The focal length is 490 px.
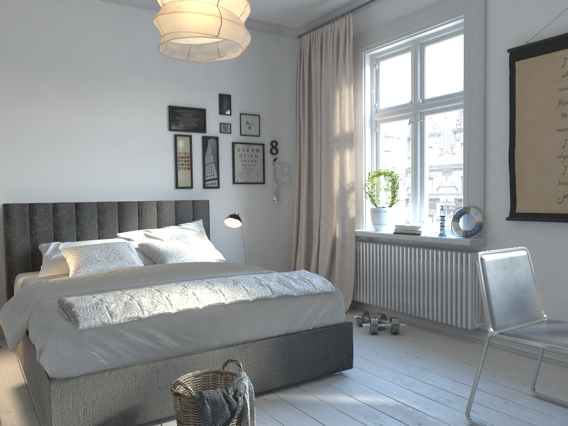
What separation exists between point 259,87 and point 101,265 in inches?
101

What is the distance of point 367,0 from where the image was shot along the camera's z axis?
4.31m

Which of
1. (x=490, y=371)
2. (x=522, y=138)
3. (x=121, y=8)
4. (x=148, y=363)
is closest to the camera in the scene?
(x=148, y=363)

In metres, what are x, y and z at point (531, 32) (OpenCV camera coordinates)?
(1.59, -1.22, 3.16)

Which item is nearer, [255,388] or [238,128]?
[255,388]

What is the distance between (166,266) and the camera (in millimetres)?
3263

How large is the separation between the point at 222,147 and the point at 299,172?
81cm

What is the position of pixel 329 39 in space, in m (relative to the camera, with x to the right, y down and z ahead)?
(0.42, -1.68, 4.53)

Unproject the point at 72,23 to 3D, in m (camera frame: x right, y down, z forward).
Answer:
(-1.74, -1.64, 4.05)

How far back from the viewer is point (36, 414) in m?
2.46

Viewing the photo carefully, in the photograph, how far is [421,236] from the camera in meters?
3.76

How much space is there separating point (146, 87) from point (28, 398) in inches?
109

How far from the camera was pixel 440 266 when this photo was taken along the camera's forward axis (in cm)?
367

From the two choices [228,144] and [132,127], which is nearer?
[132,127]

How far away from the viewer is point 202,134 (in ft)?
15.5

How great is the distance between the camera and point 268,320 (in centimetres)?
257

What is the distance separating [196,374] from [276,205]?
3.14 m

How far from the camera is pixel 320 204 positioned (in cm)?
465

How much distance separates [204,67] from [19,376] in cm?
308

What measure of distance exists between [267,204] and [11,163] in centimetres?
235

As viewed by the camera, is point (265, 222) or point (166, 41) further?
point (265, 222)

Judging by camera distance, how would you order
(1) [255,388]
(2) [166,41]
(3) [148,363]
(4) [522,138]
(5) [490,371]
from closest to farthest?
(2) [166,41]
(3) [148,363]
(1) [255,388]
(5) [490,371]
(4) [522,138]

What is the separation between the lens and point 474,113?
11.5 feet
